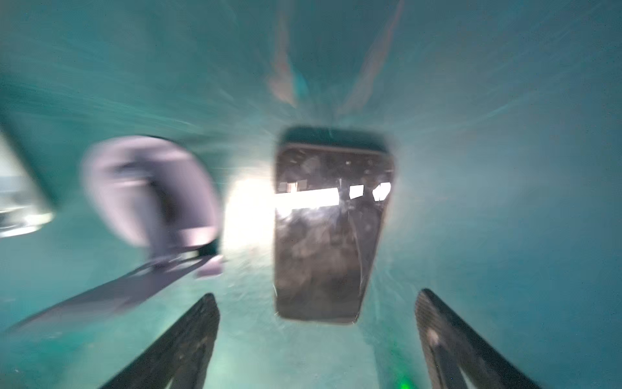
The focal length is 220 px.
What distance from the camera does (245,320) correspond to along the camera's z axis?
19.2 centimetres

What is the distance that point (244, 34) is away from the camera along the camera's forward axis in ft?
0.342

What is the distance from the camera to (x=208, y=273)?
170mm

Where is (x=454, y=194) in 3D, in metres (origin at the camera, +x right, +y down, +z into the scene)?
(0.090, 0.004, 0.136)

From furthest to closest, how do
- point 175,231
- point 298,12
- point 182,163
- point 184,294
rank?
point 184,294 → point 175,231 → point 182,163 → point 298,12

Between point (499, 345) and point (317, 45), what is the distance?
27.3 centimetres

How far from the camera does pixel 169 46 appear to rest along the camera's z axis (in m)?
0.107

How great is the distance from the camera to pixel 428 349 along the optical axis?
90 mm

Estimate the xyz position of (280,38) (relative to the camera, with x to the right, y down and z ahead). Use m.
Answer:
(-0.014, -0.067, 0.104)

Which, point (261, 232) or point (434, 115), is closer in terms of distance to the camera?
point (434, 115)

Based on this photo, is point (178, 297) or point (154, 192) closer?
point (154, 192)

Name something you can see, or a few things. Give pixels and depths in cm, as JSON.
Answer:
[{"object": "phone", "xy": [329, 235], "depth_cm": 15.0}]

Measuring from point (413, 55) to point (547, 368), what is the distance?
0.301 metres

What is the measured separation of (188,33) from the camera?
0.105 meters

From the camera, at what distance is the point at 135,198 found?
0.144 metres

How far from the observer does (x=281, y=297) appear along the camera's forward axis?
178 millimetres

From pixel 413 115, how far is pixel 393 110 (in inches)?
0.45

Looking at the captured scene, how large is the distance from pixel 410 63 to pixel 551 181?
112mm
